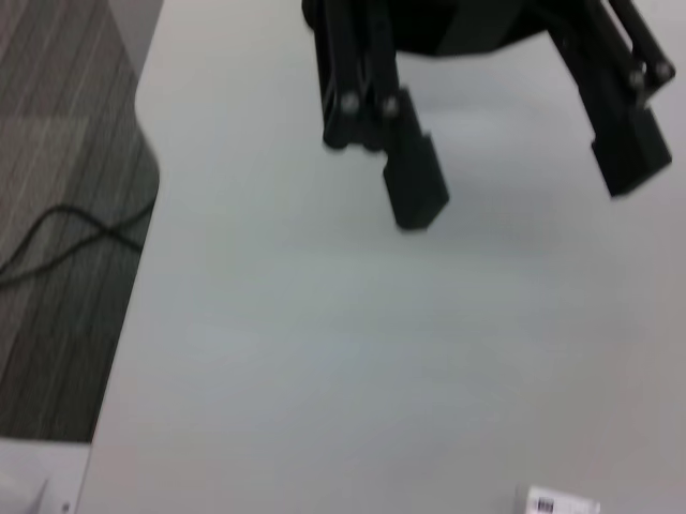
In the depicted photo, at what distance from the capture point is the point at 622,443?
0.783ft

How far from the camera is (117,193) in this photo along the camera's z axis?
1199 millimetres

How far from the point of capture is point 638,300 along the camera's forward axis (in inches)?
10.71

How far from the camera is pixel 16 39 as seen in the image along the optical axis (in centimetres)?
142.4

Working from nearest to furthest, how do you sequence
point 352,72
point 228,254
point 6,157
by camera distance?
point 352,72 < point 228,254 < point 6,157

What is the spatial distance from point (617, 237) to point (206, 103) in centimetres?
21.1

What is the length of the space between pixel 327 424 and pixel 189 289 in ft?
0.28

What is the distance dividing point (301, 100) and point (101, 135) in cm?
105.1

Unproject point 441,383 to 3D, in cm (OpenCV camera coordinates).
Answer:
(3.5, 4.9, 25.2)

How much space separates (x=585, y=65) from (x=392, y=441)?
0.14 m

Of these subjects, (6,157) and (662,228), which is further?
(6,157)

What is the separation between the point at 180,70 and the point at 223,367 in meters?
0.18

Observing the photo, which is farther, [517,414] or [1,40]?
[1,40]

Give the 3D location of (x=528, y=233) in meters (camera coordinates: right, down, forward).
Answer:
(0.080, -0.011, 0.291)

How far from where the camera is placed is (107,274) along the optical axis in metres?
1.11

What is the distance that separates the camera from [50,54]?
1396mm

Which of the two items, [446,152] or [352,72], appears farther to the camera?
[446,152]

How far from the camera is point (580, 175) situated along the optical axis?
0.31 meters

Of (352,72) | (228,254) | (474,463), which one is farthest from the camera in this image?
(228,254)

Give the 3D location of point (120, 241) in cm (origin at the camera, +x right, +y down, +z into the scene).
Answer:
(-40.3, -3.0, 114.5)

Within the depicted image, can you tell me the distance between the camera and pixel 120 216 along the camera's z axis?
46.14 inches

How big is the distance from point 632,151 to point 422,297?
0.407ft

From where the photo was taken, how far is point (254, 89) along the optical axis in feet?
1.13
